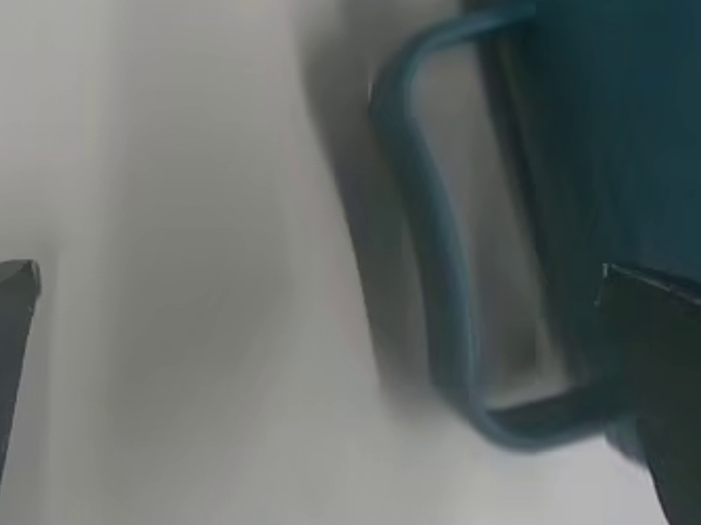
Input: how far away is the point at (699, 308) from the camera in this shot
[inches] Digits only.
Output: 3
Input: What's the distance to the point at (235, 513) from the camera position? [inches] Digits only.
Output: 5
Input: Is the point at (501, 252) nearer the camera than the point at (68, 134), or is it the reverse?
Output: point at (68, 134)
